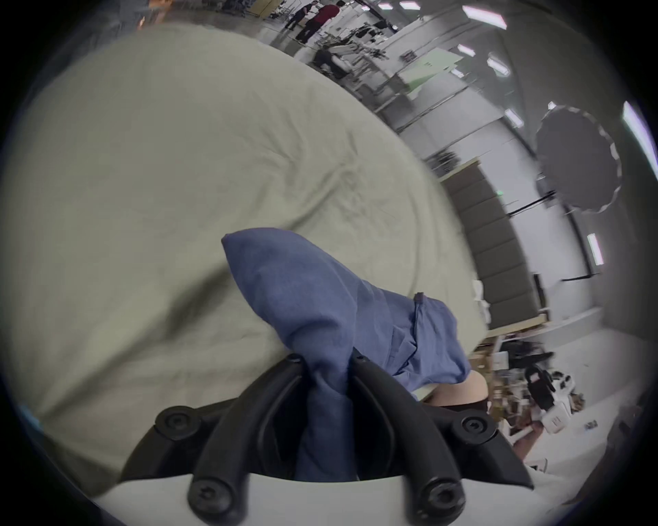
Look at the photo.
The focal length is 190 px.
Q: So how far away from us is pixel <250, 166> in this picture?
a. 1.9 inches
b. 16.7 inches
c. 8.0 inches
d. 3.9 inches
A: c
Q: Which object has the greater depth, pixel <368, 101> or pixel <232, 198>?
a. pixel <232, 198>
b. pixel <368, 101>
A: b
Q: Distance of pixel <366, 122> from the lens?
a. 48.6 inches
b. 23.9 inches
A: b
Q: What's the z-distance of pixel <440, 234> from the camera?
a. 151.9 inches
b. 24.6 inches
c. 82.8 inches
d. 45.1 inches
A: b
Q: depth from camera for pixel <266, 135>
a. 4.5 inches
b. 9.5 inches
A: b
Q: camera to pixel <423, 154> distance pls
a. 170.1 inches
b. 97.0 inches
c. 31.5 inches
d. 55.3 inches
A: b
